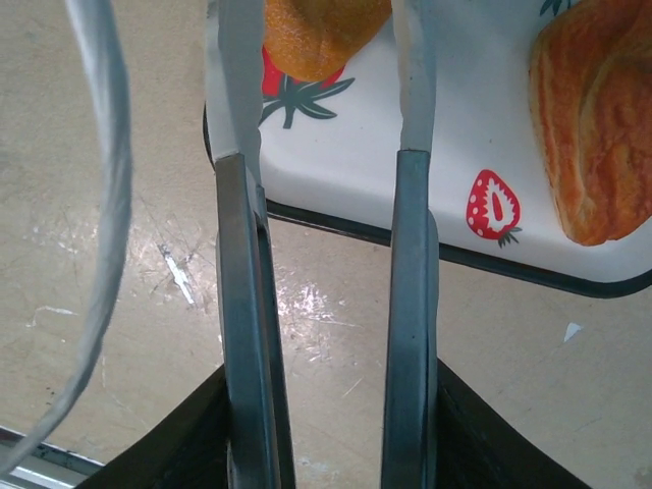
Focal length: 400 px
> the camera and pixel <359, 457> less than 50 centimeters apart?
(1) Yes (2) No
(1) Yes
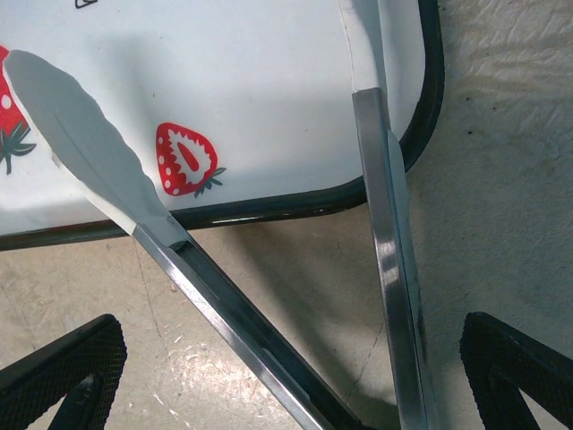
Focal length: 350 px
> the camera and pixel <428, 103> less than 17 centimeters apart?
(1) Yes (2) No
(1) Yes
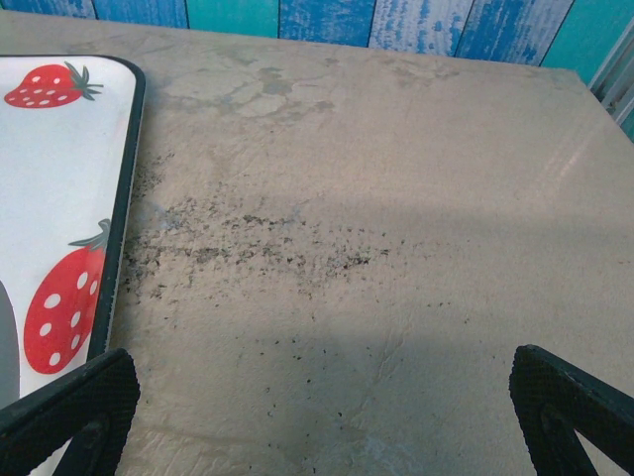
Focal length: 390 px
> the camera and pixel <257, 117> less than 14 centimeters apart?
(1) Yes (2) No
(2) No
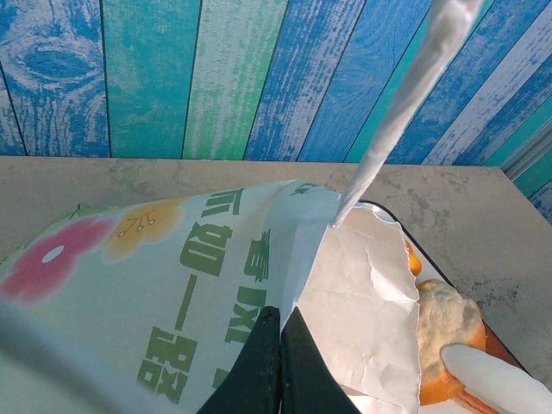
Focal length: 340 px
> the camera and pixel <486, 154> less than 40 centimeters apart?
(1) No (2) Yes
(1) No
